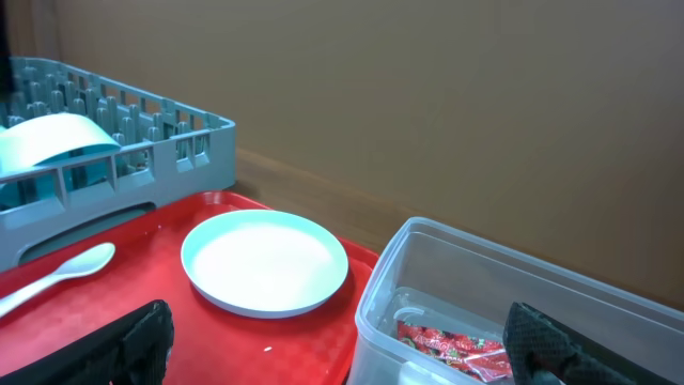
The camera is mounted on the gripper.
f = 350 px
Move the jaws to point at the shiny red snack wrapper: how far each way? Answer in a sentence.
Correction is 12.5 cm right and 20.1 cm down.
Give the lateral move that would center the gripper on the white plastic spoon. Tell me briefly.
24.9 cm left, more or less.
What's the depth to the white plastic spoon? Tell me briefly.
Estimated at 33.3 cm.
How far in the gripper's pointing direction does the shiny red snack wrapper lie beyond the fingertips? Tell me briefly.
15.9 cm.
